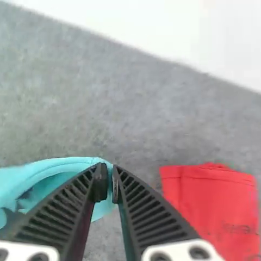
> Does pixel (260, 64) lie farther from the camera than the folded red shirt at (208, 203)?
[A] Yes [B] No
[A] Yes
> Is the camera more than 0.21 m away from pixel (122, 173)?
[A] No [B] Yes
[A] No
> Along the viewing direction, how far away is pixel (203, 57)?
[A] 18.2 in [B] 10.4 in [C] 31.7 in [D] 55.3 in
[A] 18.2 in
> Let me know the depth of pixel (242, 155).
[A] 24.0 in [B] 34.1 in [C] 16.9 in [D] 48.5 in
[C] 16.9 in
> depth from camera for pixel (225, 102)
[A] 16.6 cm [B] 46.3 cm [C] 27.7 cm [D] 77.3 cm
[B] 46.3 cm
